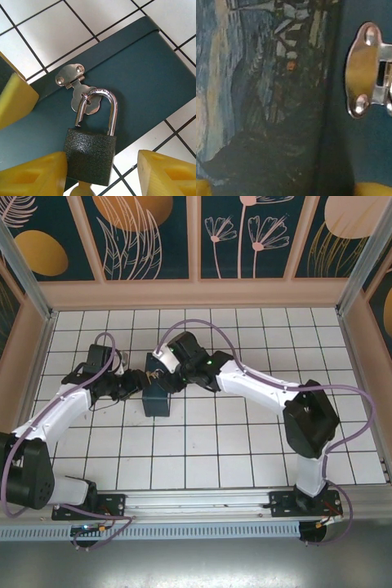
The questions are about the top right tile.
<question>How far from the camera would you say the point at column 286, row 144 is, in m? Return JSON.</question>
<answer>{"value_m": 0.09}</answer>
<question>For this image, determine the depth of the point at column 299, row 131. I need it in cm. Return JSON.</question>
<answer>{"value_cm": 8}</answer>
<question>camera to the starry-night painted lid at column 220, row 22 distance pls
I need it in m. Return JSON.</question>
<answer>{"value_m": 0.11}</answer>
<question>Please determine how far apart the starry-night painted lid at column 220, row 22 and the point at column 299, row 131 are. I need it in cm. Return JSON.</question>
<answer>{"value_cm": 5}</answer>
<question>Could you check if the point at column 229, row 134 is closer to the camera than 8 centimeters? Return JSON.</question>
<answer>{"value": false}</answer>
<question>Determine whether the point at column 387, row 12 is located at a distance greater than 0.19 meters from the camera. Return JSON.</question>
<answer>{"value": false}</answer>
